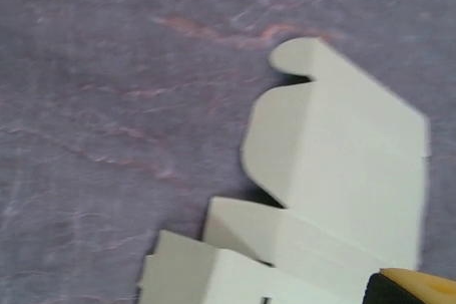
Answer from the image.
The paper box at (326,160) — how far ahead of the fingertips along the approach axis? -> ~18.3 cm
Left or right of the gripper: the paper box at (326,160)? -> right
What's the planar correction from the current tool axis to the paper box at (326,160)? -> 10.9 cm right / 6.5 cm down
